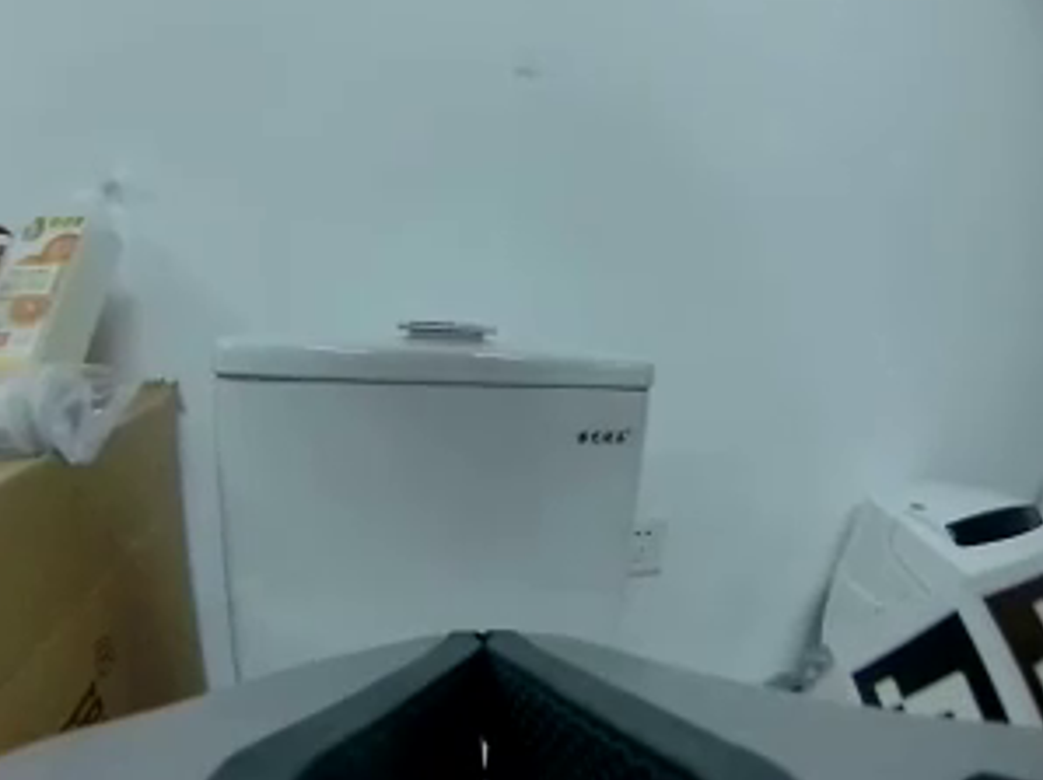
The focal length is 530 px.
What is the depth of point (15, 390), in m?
0.292
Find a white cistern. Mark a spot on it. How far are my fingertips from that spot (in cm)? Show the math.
Where the fingertips would meet: at (521, 632), depth ≈ 11.0 cm
White cistern: at (418, 494), depth ≈ 40.4 cm
Forward = object depth − fingertip depth = 40.4 − 11.0 = 29.4 cm
Right of the fingertips ≈ -6.0 cm
Down from the fingertips ≈ 2.9 cm
Total distance = √(forward² + right² + down²) = √(29.4² + (-6.0)² + 2.9²) = 30.1 cm
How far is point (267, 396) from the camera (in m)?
0.374
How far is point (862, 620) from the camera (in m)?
0.667
